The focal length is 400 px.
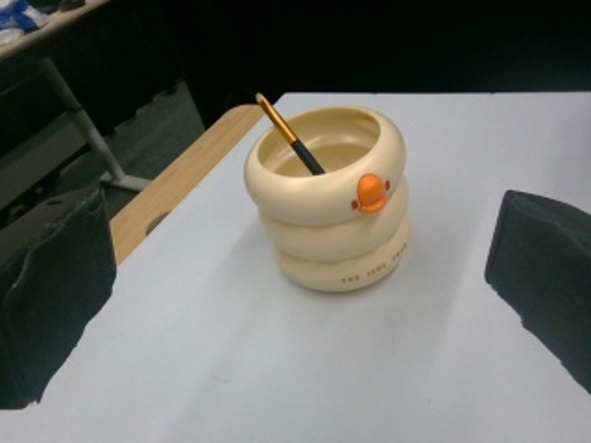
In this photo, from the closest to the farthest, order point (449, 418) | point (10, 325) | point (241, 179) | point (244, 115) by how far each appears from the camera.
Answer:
point (10, 325)
point (449, 418)
point (241, 179)
point (244, 115)

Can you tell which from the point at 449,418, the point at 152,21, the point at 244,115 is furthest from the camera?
the point at 152,21

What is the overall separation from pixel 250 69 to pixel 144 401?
4.262 ft

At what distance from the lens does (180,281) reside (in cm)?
33.4

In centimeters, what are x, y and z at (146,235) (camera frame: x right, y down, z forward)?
(-15.9, 1.5, 41.8)

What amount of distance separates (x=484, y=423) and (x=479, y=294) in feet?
0.266

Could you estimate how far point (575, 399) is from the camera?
0.208 m

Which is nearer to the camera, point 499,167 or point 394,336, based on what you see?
point 394,336

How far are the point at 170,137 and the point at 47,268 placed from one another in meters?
2.178

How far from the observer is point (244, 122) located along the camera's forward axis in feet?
1.828

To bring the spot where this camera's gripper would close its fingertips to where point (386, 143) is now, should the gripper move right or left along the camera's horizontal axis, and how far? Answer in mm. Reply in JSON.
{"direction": "right", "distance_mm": 55}

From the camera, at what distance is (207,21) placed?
1.302 m

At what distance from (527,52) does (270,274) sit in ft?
2.941

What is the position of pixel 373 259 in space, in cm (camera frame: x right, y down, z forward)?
(5.0, 2.5, 26.4)

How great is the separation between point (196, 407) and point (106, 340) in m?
0.106

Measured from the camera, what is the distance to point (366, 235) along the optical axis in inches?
9.67

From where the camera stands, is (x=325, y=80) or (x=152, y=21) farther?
(x=152, y=21)

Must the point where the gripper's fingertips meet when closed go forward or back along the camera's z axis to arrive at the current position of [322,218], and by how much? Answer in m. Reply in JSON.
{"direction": "forward", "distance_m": 0.125}

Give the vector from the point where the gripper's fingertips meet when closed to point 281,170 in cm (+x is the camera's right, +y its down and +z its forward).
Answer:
(-0.9, -3.3, 18.8)

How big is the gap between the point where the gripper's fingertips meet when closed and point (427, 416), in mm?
169

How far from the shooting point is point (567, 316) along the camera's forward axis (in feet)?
0.247

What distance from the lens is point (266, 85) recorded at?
4.566 ft

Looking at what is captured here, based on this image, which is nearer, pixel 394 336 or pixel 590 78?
pixel 394 336

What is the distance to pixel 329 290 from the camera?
0.908ft

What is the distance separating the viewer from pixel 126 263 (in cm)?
36.8

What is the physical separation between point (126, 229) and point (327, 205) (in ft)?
0.970

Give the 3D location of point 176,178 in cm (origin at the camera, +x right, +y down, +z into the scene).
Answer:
(-15.0, -5.4, 49.4)
